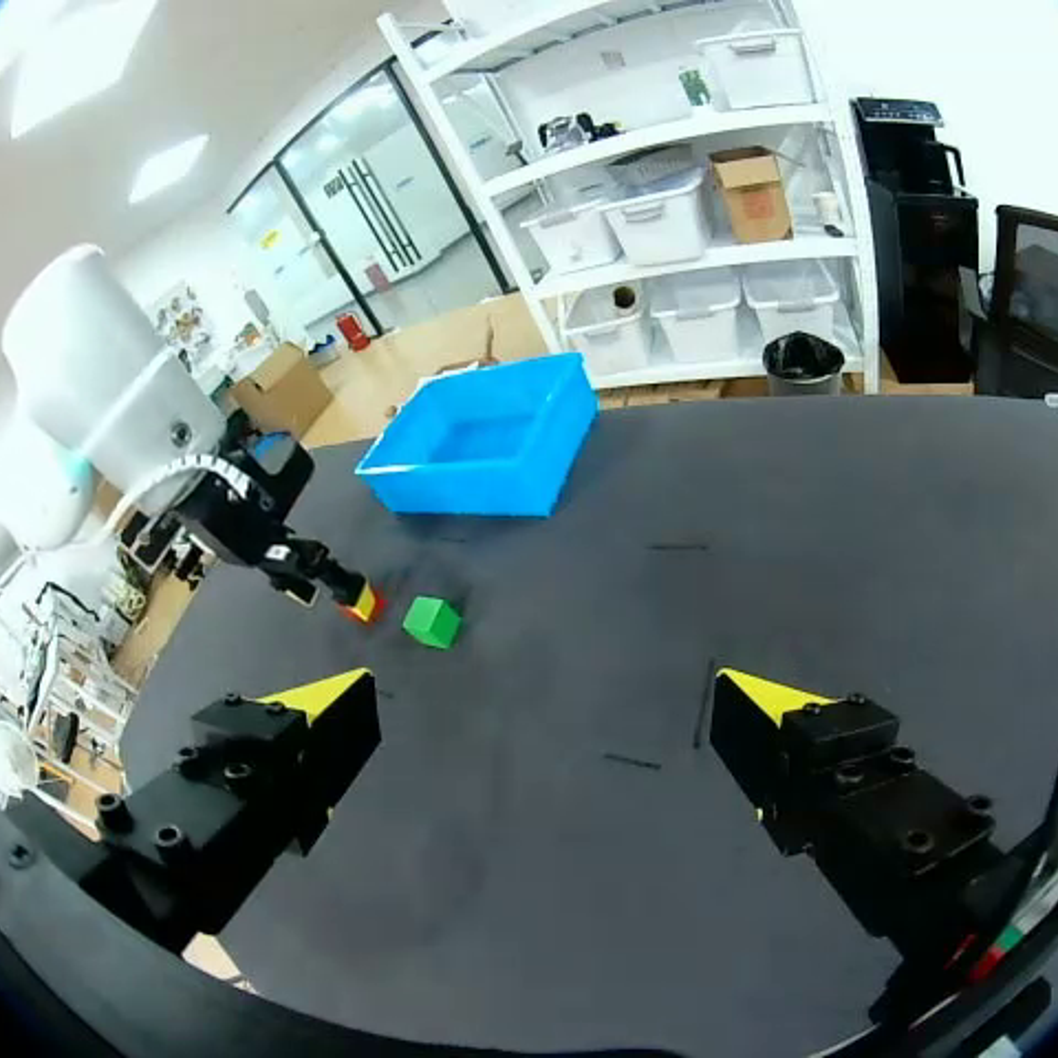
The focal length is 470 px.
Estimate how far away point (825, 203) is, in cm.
101.7
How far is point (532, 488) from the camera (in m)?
0.392
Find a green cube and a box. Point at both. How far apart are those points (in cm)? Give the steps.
Green cube: at (430, 624), depth ≈ 34.4 cm
Box: at (463, 481), depth ≈ 41.5 cm
Gap in the image plane ≈ 11.6 cm
Depth gap = 41.5 - 34.4 = 7.1 cm
Total distance = √(gap in the image plane² + depth gap²) = √(11.6² + 7.1²) = 13.6 cm
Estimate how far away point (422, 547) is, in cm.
46.0
